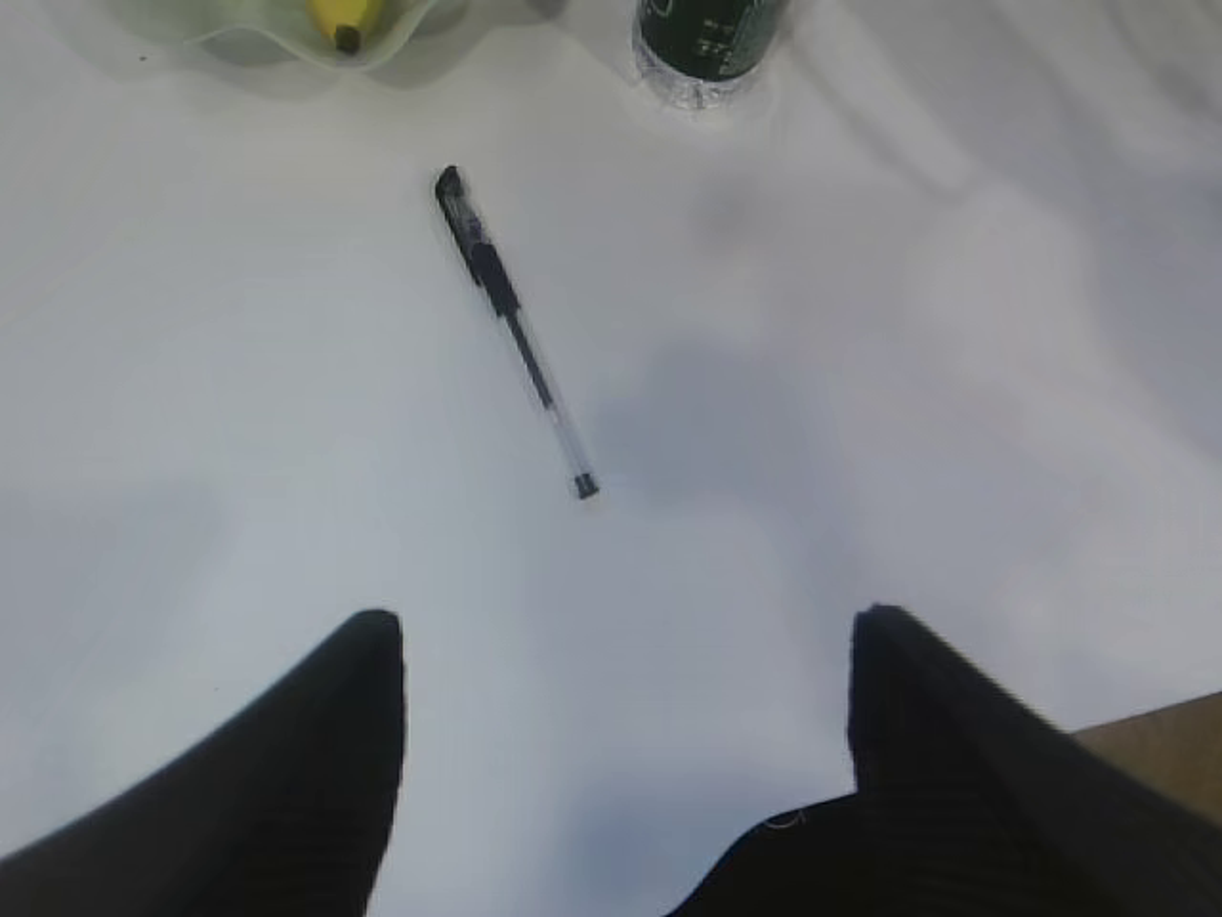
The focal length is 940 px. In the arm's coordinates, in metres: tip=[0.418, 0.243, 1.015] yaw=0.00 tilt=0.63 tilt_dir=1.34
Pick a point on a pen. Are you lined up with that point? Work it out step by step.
Pen: pixel (482, 258)
Where the gripper would land if it went straight down: (510, 664)
Error right in the image ≈ -0.018 m
Error up in the image ≈ 0.162 m
Image right, in the arm's axes = (cos(yaw), sin(yaw)) = (cos(0.00), sin(0.00)) = (1.000, 0.000)
Image up, in the arm's axes = (-sin(yaw), cos(yaw)) = (0.000, 1.000)
Move = error right * image right + error up * image up = -0.018 * (1.000, 0.000) + 0.162 * (0.000, 1.000) = (-0.018, 0.162) m
New position = tip + move = (0.418, 0.243) + (-0.018, 0.162) = (0.400, 0.405) m
Distance to move = sqrt((-0.018)^2 + 0.162^2) = 0.163 m
Lined up (within 0.02 m)? 0.163 >= 0.02, so no
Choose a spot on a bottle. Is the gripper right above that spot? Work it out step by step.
Bottle: pixel (701, 48)
Where the gripper would land if it went straight down: (510, 664)
Error right in the image ≈ 0.065 m
Error up in the image ≈ 0.243 m
Image right, in the arm's axes = (cos(yaw), sin(yaw)) = (cos(0.00), sin(0.00)) = (1.000, 0.000)
Image up, in the arm's axes = (-sin(yaw), cos(yaw)) = (0.000, 1.000)
Move = error right * image right + error up * image up = 0.065 * (1.000, 0.000) + 0.243 * (0.000, 1.000) = (0.065, 0.243) m
New position = tip + move = (0.418, 0.243) + (0.065, 0.243) = (0.483, 0.486) m
Distance to move = sqrt(0.065^2 + 0.243^2) = 0.252 m
Lined up (within 0.02 m)? 0.252 >= 0.02, so no
